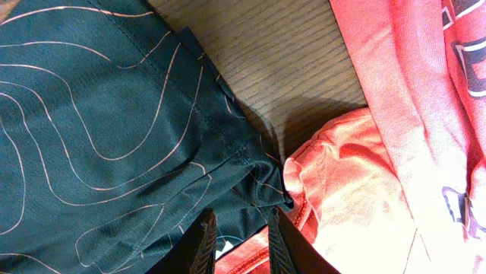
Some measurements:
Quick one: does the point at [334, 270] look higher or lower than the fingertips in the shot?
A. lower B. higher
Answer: A
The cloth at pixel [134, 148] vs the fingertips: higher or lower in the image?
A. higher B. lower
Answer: A
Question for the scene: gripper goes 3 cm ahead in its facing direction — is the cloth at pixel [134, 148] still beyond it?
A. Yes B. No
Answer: A
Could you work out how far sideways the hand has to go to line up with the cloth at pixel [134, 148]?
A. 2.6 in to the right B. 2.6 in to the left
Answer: B
